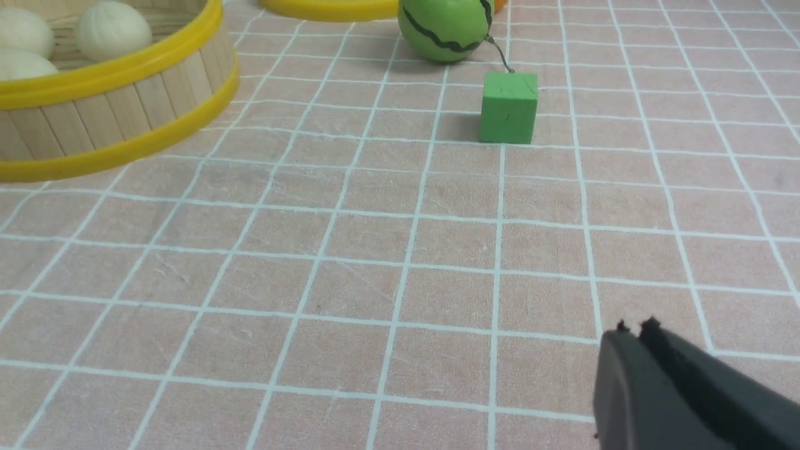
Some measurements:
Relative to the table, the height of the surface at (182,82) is 36 mm.
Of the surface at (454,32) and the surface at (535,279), the surface at (535,279) is lower.
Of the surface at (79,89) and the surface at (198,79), the surface at (198,79) is lower.
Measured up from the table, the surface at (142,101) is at 36 mm.
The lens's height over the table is 217 mm.
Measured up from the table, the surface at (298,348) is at 0 mm.
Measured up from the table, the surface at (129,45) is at 41 mm.
